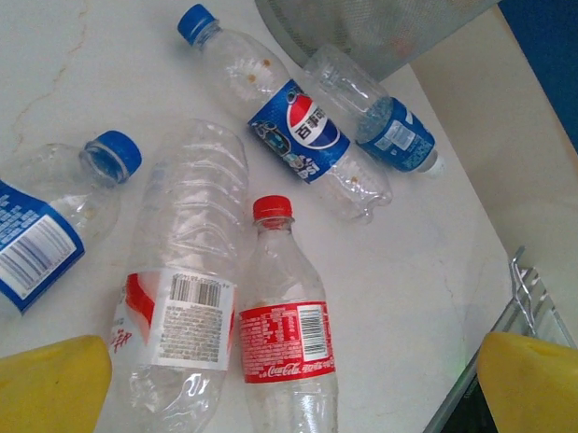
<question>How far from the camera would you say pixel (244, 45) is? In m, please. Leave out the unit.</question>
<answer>0.293</answer>
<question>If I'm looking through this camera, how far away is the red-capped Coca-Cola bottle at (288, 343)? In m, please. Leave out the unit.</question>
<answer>0.225</answer>
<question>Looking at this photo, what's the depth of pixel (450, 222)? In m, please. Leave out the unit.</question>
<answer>0.500</answer>
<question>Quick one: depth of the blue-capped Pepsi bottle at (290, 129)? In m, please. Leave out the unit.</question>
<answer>0.306</answer>
